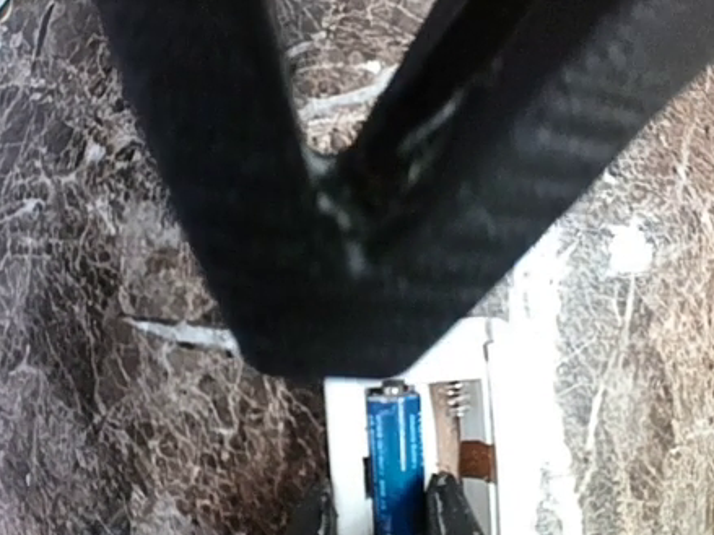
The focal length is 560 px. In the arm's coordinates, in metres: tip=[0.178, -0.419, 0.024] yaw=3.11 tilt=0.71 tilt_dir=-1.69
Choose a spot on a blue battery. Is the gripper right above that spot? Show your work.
Blue battery: at (392, 462)
Where the gripper would land: (377, 483)
Error right in the picture ≈ 0.001 m
Error up in the picture ≈ 0.008 m
Picture right, in the arm's axes = (cos(yaw), sin(yaw)) = (cos(3.11), sin(3.11)) = (-1.000, 0.032)
Picture up, in the arm's axes = (-sin(yaw), cos(yaw)) = (-0.032, -1.000)
Move = error right × picture right + error up × picture up = 0.001 × (-1.000, 0.032) + 0.008 × (-0.032, -1.000) = (-0.001, -0.008) m
New position = tip + move = (0.178, -0.419) + (-0.001, -0.008) = (0.177, -0.427) m
Length of the move = √((-0.001)² + (-0.008)²) = 0.008 m
Lined up (within 0.02 m)? 0.008 < 0.02, so yes
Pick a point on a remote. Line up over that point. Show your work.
Remote: at (475, 420)
Where the gripper would land: (377, 483)
Error right in the picture ≈ 0.017 m
Error up in the picture ≈ 0.015 m
Picture right, in the arm's axes = (cos(yaw), sin(yaw)) = (cos(3.11), sin(3.11)) = (-1.000, 0.032)
Picture up, in the arm's axes = (-sin(yaw), cos(yaw)) = (-0.032, -1.000)
Move = error right × picture right + error up × picture up = 0.017 × (-1.000, 0.032) + 0.015 × (-0.032, -1.000) = (-0.017, -0.014) m
New position = tip + move = (0.178, -0.419) + (-0.017, -0.014) = (0.161, -0.433) m
Length of the move = √((-0.017)² + (-0.014)²) = 0.022 m
Lined up before the move (within 0.02 m)? 0.022 ≥ 0.02, so no
